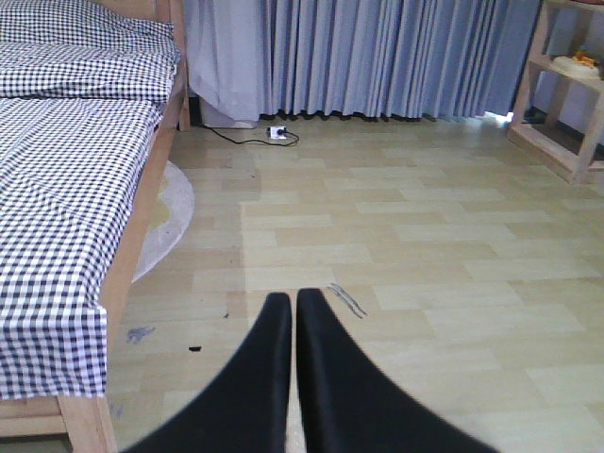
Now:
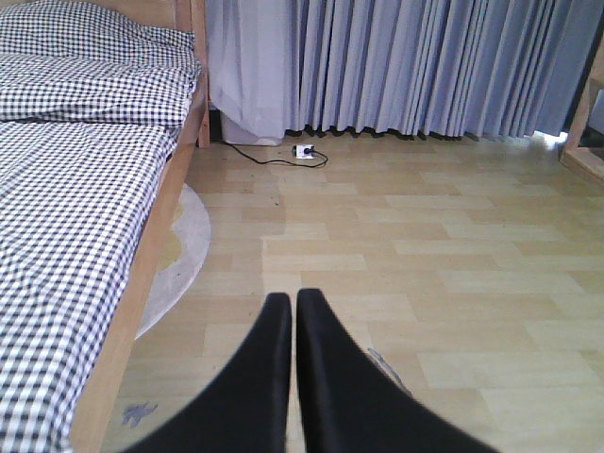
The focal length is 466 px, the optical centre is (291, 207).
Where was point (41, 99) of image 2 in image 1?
[43, 78]
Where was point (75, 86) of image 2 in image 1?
[71, 67]
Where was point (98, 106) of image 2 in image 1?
[93, 83]
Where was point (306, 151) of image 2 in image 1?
[279, 132]
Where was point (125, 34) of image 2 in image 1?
[110, 25]
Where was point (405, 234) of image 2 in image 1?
[366, 198]
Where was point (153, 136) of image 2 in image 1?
[142, 108]
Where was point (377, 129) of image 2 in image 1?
[344, 112]
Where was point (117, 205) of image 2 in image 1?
[118, 157]
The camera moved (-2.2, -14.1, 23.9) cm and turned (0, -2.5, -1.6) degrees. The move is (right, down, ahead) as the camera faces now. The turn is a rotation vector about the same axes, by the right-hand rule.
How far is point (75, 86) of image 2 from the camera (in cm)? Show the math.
Match in image 1: (71, 67)
Lens distortion: small
Without the rotation = (71, 67) rotated by (0, 2.5, 1.6) degrees = (99, 64)
Parallax in x = 99 - 75 = 24 px
Pixels from centre = 99 - 291 = -192 px
Depth = (focal length * move right - pixels from centre * move ahead) / parallax = (466 * (-2.2) - (-192) * 23.9) / 24 = (-1025.2 - (-4588.8)) / 24 = 3563.6 / 24 = 148.5 cm
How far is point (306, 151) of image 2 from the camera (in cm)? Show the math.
Match in image 1: (279, 132)
Lens distortion: small
Without the rotation = (279, 132) rotated by (0, 2.5, 1.6) degrees = (301, 132)
Parallax in y = 132 - 151 = -19 px
Pixels from centre = 132 - 207 = -75 px
Depth = (focal length * move down - pixels from centre * move ahead) / parallax = (466 * (-14.1) - (-75) * 23.9) / (-19) = (-6570.6 - (-1792.5)) / (-19) = -4778.1 / (-19) = 251.5 cm
